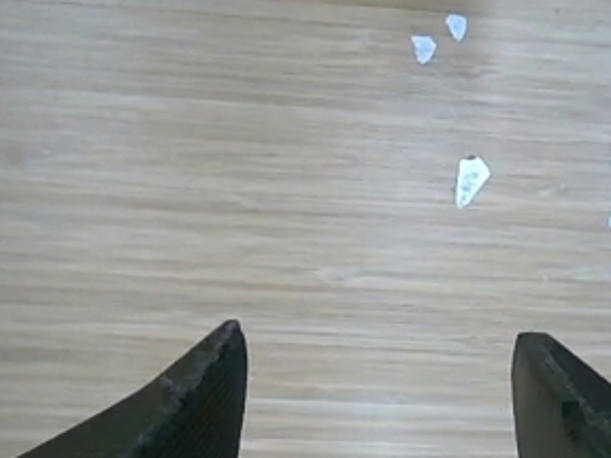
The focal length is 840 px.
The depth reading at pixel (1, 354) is twenty-eight centimetres.
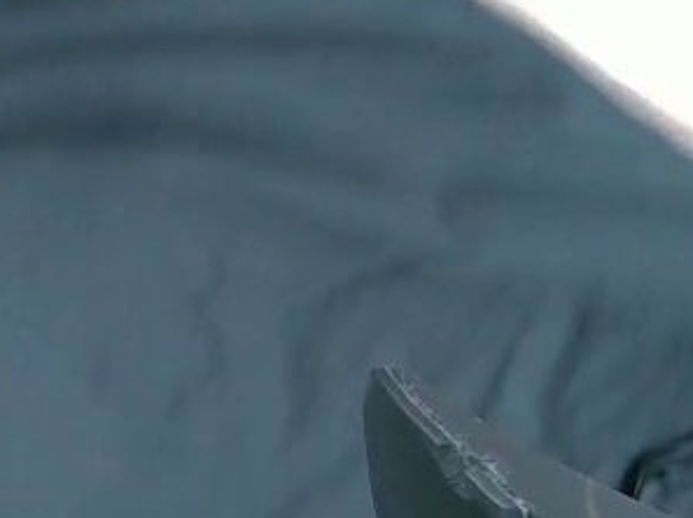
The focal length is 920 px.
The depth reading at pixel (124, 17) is twenty-four centimetres.
